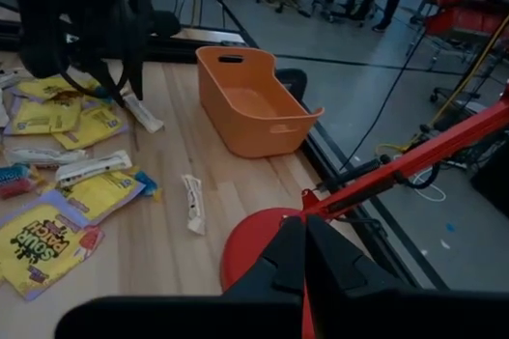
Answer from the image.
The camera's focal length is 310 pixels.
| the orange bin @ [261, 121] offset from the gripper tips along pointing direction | 297 mm |
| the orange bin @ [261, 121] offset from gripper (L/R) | Left 17 mm |
